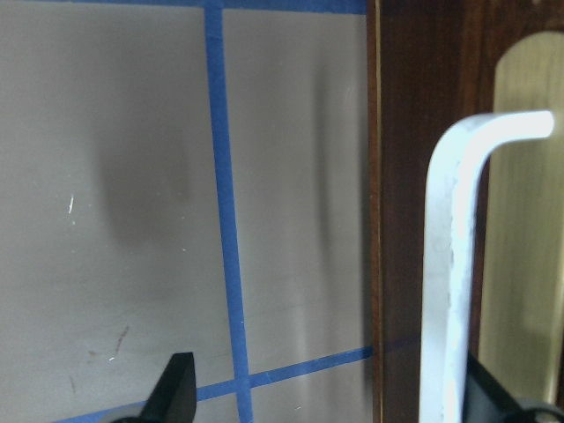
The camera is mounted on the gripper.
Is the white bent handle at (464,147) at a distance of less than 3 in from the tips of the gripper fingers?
no
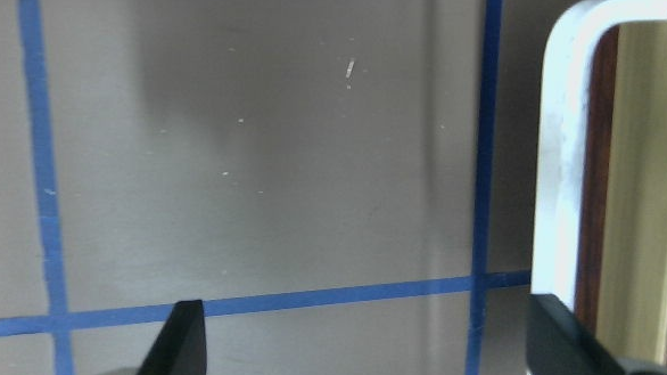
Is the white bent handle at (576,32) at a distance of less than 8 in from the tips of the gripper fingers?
yes
